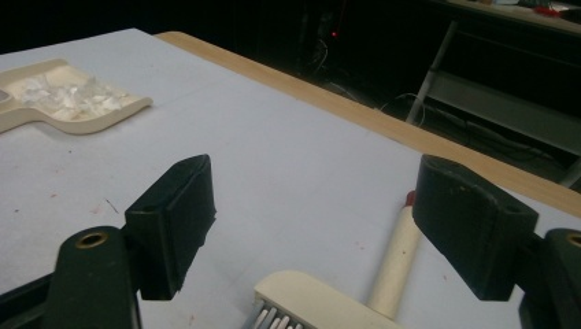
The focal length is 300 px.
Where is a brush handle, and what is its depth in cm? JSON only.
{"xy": [389, 280], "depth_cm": 23.2}
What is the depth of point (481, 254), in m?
0.07
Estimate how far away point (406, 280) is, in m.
0.24
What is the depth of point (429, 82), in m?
1.50
